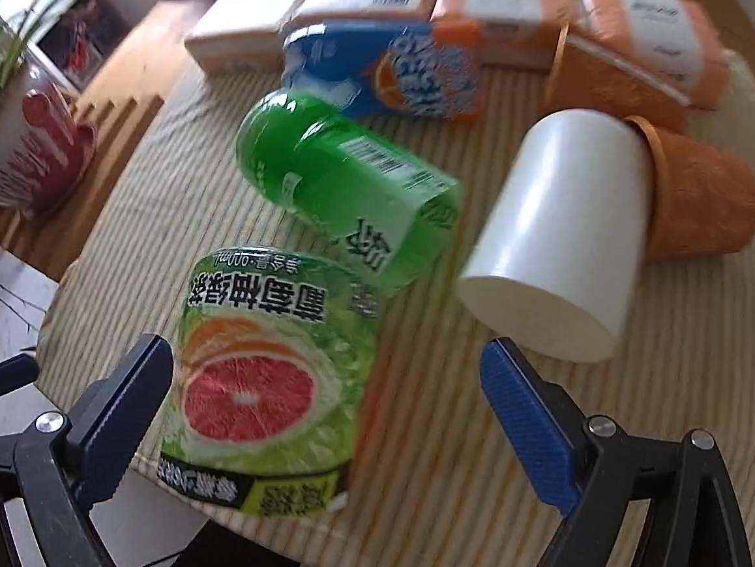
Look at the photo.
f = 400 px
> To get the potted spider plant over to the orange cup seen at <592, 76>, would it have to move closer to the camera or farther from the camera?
closer
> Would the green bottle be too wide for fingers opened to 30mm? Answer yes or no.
yes
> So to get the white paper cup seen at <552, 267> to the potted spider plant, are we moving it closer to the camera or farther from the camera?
farther
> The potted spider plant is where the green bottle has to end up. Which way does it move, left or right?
left
